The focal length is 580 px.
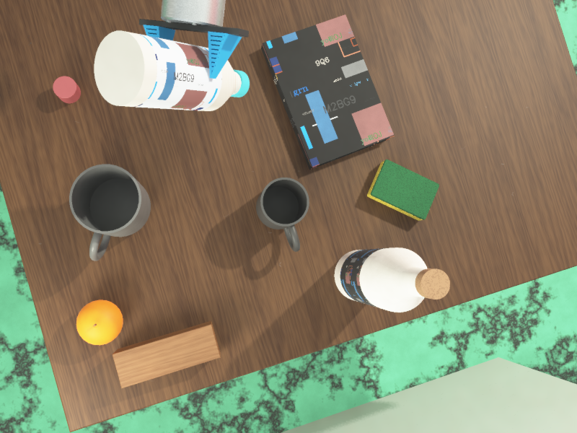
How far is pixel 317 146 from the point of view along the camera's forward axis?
0.85m

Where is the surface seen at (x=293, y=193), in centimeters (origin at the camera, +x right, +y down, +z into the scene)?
(0.8, -3.4, 85.6)

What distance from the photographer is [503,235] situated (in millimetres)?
900

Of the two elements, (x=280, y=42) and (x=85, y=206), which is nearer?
(x=85, y=206)

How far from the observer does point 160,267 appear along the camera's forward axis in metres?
0.83

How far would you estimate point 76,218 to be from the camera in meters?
0.71

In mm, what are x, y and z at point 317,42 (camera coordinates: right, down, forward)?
(43, -259, 861)

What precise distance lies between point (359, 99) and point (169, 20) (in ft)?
1.21

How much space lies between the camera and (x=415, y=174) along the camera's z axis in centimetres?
86.2

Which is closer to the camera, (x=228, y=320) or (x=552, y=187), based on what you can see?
(x=228, y=320)

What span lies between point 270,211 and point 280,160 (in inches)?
3.09

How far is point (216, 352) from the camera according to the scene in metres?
0.79

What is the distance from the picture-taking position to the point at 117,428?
141.0cm

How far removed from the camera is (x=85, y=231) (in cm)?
82.0

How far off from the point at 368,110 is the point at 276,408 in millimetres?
891

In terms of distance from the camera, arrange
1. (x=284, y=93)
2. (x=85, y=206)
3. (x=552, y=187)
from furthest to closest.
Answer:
(x=552, y=187) → (x=284, y=93) → (x=85, y=206)

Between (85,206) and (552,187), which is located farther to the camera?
(552,187)

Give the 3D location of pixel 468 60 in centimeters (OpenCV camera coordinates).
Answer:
(28.4, -24.5, 91.3)

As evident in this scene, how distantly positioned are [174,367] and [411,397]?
33.00 inches

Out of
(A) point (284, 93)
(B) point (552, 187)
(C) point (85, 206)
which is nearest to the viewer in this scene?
(C) point (85, 206)

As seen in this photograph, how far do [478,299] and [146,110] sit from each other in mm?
1076

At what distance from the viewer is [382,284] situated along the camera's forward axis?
0.65 metres

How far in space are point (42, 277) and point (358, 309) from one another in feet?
1.49
